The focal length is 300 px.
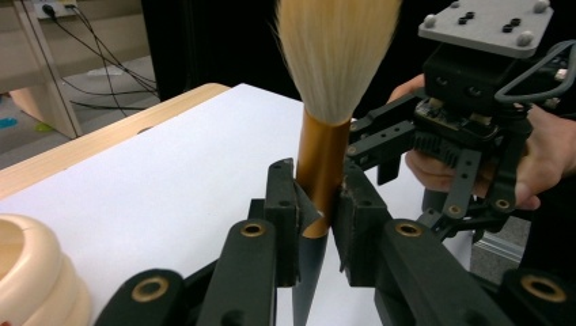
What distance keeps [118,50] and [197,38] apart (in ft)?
1.818

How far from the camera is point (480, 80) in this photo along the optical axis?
0.151 meters

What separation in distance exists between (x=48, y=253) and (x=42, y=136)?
1.834 meters

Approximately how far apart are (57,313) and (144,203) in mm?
168

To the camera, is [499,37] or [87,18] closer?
[499,37]

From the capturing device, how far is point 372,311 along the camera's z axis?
0.896 feet

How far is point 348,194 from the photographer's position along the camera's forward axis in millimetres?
85

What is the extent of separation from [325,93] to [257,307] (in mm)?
52

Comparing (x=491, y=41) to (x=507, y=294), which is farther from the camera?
(x=491, y=41)

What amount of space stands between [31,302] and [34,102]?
190.5 centimetres

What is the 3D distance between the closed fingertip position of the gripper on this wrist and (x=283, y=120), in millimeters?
447

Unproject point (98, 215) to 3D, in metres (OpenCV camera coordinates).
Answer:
(-0.220, 0.060, 0.340)

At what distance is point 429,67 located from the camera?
0.167 m

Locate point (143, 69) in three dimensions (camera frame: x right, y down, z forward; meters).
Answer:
(-0.894, -0.578, 1.813)

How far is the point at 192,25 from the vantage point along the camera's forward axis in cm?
129.6

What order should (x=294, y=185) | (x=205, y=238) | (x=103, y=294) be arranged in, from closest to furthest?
1. (x=294, y=185)
2. (x=103, y=294)
3. (x=205, y=238)

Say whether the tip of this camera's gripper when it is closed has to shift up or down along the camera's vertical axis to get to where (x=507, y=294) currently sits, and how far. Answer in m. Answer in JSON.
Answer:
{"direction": "down", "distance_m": 0.017}

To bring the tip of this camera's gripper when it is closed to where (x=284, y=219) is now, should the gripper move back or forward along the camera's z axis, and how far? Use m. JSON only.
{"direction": "back", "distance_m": 0.036}

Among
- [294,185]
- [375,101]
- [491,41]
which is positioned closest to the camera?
[294,185]

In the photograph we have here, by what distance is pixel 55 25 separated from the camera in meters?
1.302

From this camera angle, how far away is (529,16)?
142mm

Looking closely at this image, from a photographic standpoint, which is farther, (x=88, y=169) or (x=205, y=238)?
(x=88, y=169)

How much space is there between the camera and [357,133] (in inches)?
7.76

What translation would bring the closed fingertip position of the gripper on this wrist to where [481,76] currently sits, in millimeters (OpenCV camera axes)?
(90, -52, 37)

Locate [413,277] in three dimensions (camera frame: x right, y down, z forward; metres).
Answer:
(0.024, 0.021, 0.055)

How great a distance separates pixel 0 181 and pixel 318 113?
516 millimetres

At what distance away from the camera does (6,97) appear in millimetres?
1883
